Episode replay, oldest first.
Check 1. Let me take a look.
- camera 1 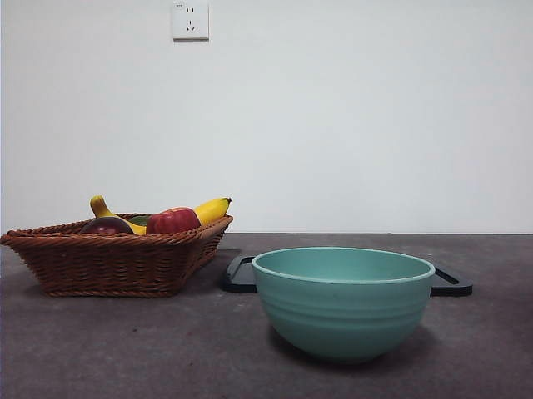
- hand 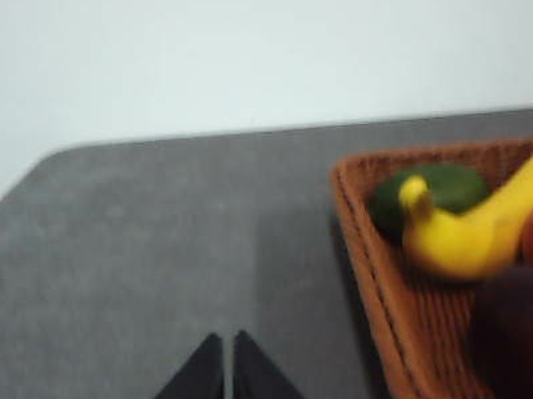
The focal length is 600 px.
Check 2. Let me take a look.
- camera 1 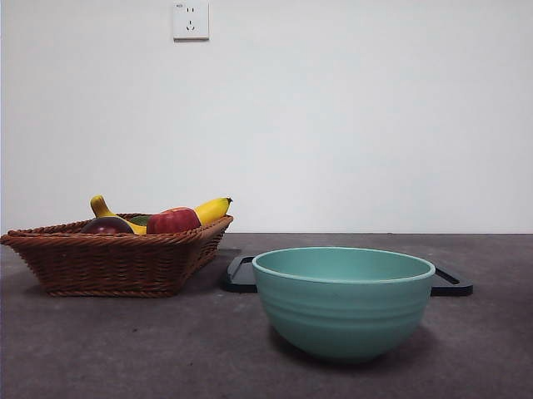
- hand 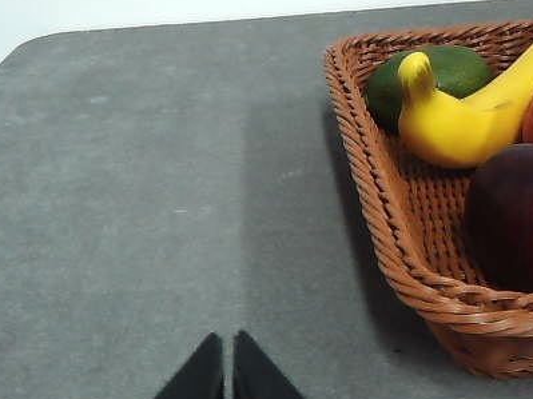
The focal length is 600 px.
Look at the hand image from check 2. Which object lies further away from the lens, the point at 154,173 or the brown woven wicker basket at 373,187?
The point at 154,173
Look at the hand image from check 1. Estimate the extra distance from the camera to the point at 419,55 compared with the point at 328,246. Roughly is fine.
10 inches
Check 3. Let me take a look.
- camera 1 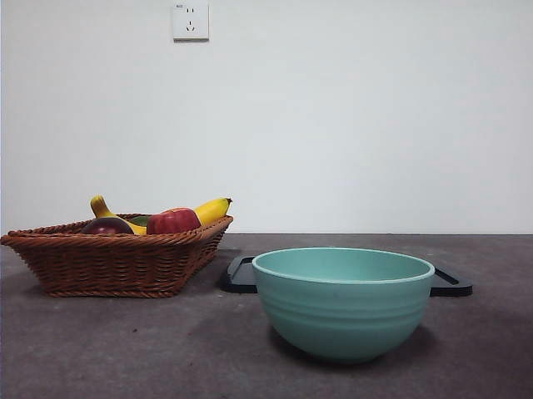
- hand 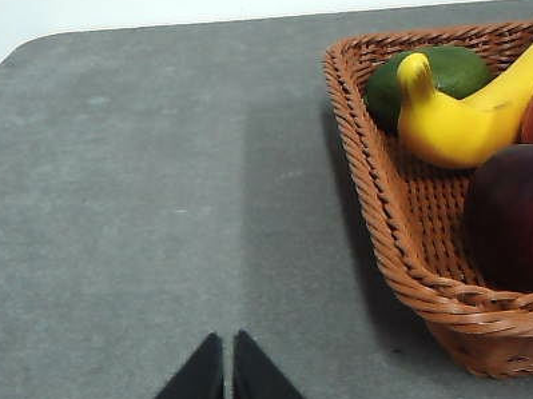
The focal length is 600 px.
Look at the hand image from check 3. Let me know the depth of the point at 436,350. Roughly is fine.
11 inches
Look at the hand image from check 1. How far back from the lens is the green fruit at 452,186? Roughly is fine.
17 inches
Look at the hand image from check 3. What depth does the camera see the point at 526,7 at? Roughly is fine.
27 inches
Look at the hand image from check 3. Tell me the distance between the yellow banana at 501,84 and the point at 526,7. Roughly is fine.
15 inches
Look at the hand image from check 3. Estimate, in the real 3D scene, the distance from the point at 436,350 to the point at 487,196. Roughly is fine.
3 inches
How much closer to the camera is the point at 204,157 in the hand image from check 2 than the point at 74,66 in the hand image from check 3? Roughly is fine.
7 inches
